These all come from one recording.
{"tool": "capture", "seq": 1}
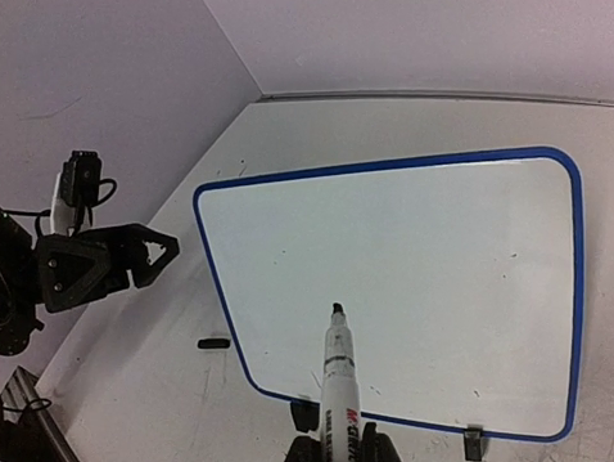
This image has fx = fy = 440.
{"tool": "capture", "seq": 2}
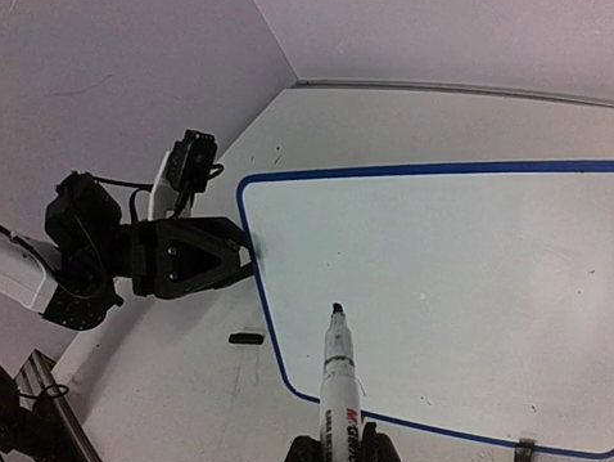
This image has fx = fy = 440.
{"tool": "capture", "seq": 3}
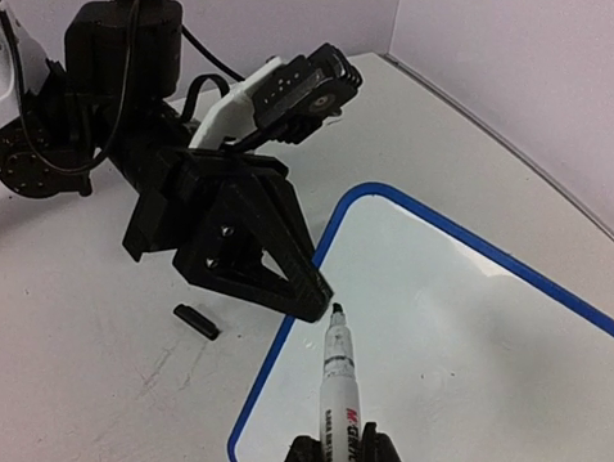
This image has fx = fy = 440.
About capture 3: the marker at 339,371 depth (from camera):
11.0 centimetres.
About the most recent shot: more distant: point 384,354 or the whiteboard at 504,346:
Point 384,354.
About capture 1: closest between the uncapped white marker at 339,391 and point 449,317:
The uncapped white marker at 339,391.
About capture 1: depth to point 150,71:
75.5 centimetres.
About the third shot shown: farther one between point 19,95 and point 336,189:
Point 336,189.
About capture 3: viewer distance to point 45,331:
33.9 centimetres.
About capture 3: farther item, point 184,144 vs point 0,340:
Point 0,340.
